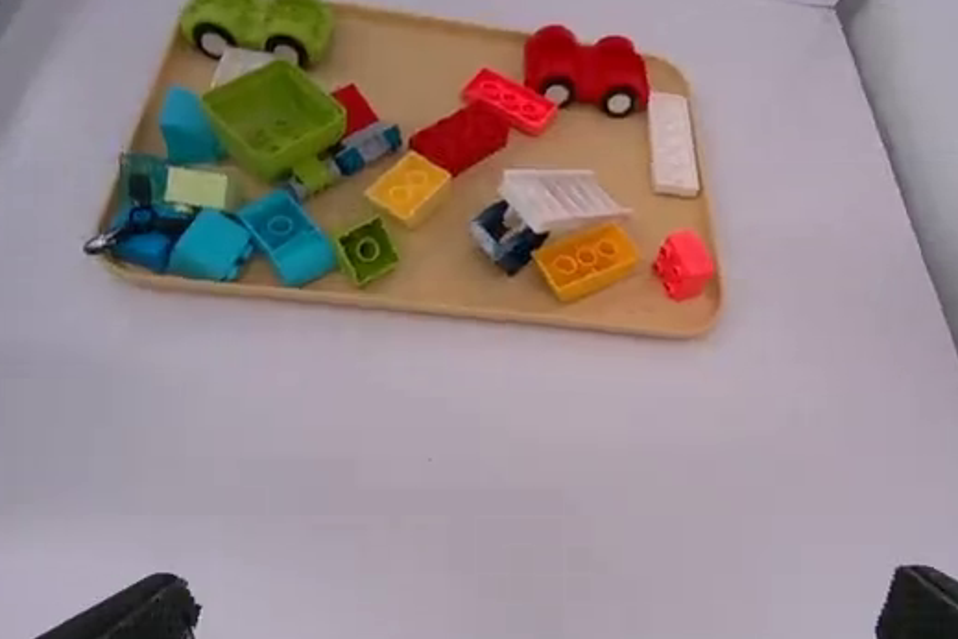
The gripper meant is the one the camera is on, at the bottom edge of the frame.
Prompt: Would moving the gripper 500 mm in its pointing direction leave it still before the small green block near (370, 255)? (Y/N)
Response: N

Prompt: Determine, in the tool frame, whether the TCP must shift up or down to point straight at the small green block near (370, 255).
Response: Down.

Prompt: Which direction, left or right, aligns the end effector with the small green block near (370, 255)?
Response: Left.

